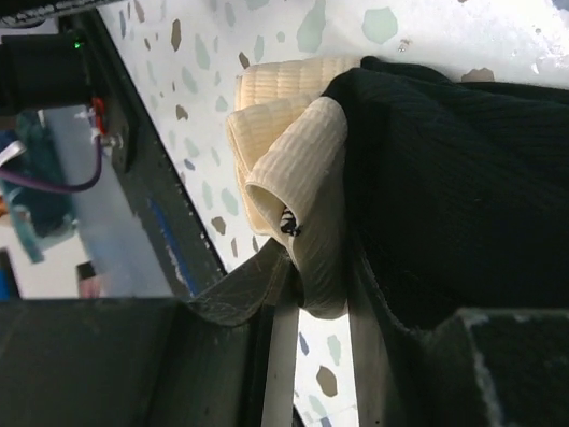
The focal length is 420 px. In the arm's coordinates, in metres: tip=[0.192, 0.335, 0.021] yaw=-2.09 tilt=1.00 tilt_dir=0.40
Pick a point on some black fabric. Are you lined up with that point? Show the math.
Black fabric: pixel (497, 195)
Spot straight below the gripper: (349, 217)
Gap right in the image ≈ 0.063 m
Gap up in the image ≈ 0.033 m
Image right, in the arm's axes = (cos(yaw), sin(yaw)) = (cos(-2.09), sin(-2.09)) = (-0.496, -0.868)
Image up, in the arm's axes = (-sin(yaw), cos(yaw)) = (0.868, -0.496)
Move = gap right · image right + gap up · image up = 0.063 · (-0.496, -0.868) + 0.033 · (0.868, -0.496) = (-0.003, -0.071) m
New position = tip + move = (0.192, 0.335) + (-0.003, -0.071) = (0.189, 0.264) m
Length of the move = √((-0.003)² + (-0.071)²) = 0.071 m
Lined up (within 0.02 m)? 0.071 ≥ 0.02, so no
